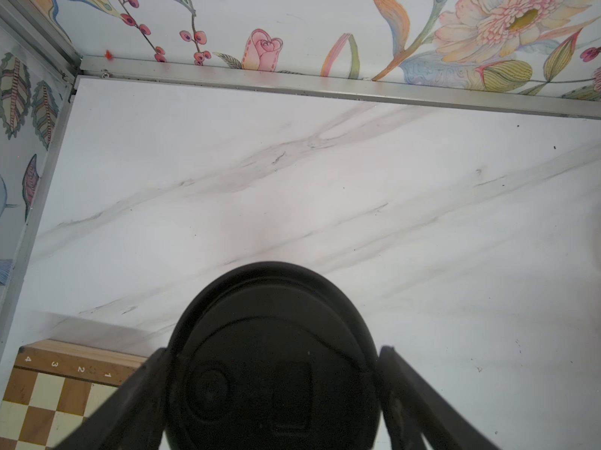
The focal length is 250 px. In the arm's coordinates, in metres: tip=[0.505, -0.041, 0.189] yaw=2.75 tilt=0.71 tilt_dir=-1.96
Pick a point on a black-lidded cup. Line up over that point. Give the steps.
Black-lidded cup: at (269, 370)
Going straight down, the gripper lands at: (276, 362)
Offset right in the picture: about -0.003 m
Offset up in the picture: about -0.001 m
Picture right, in the arm's axes = (cos(yaw), sin(yaw)) = (cos(2.75), sin(2.75)) = (-0.924, 0.382)
Picture up, in the arm's axes = (-sin(yaw), cos(yaw)) = (-0.382, -0.924)
Move = offset right * picture right + offset up * picture up = -0.003 * (-0.924, 0.382) + (-0.001) * (-0.382, -0.924) = (0.003, 0.000) m
Target = tip + move = (0.505, -0.041) + (0.003, 0.000) = (0.508, -0.041) m
Length of the move = sqrt(0.003^2 + 0.000^2) = 0.003 m
Lined up before moving (within 0.02 m)? 0.003 < 0.02, so yes
